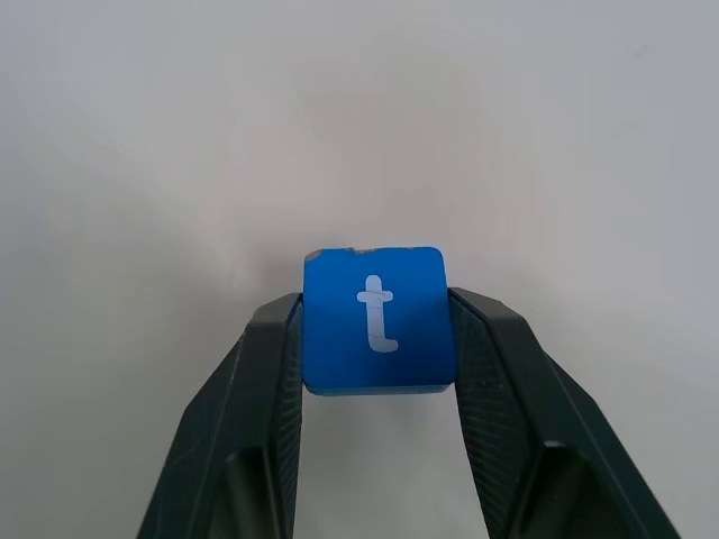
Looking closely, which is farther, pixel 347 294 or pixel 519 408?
pixel 347 294

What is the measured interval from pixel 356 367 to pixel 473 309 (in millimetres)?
26

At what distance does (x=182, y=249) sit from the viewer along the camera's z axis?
5.19 inches

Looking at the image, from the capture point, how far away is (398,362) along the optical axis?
89 millimetres

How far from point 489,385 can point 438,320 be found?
24mm

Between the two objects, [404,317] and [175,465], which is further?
[404,317]

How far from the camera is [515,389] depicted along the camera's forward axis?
2.48 inches

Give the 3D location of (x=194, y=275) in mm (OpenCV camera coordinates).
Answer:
(-46, 2, 128)

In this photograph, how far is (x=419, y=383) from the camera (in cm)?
8.8

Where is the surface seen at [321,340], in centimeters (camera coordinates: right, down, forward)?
(-0.7, 1.5, 9.1)

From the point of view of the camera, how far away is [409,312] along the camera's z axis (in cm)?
9.4

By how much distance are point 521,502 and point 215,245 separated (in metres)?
0.104

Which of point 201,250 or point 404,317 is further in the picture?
point 201,250

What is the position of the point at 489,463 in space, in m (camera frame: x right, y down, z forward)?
(0.022, 0.031, 0.071)

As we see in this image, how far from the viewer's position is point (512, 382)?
0.064m

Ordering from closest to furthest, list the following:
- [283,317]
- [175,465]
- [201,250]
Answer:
[175,465] < [283,317] < [201,250]

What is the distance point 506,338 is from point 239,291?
8.0 cm

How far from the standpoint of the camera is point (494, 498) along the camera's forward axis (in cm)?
6.9

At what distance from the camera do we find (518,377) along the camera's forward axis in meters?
0.064

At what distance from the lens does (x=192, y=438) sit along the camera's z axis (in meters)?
0.060

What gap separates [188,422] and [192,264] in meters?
0.075

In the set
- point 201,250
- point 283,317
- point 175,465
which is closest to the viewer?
point 175,465

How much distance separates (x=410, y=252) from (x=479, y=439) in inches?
1.66
